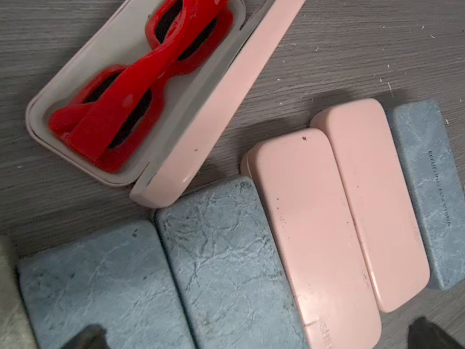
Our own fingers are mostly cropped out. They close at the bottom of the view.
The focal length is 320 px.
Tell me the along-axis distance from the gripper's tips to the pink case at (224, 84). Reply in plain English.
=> Estimated 9.3 cm.
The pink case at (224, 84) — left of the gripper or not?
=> yes
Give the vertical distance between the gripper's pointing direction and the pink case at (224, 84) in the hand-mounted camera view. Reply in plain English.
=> Estimate: 4.9 cm up.
